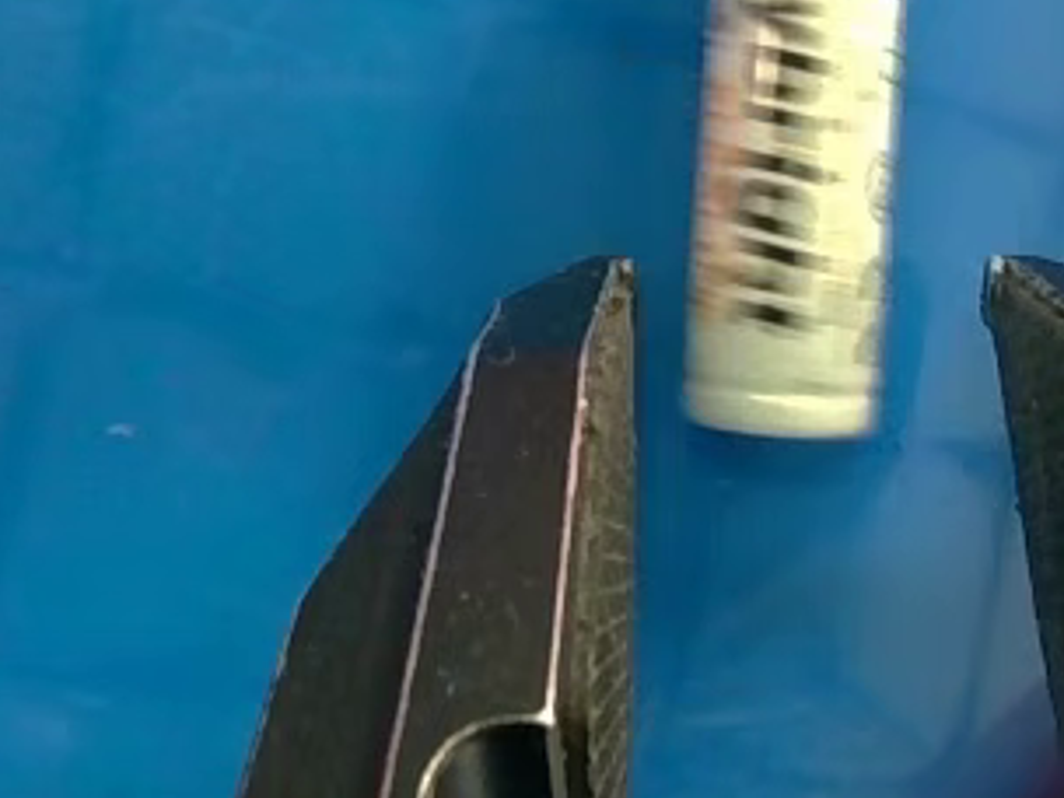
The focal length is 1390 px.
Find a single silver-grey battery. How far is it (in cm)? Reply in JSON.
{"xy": [799, 106], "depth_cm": 10.6}
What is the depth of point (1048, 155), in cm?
12.2
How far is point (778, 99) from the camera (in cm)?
10.7
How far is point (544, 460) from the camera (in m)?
0.072
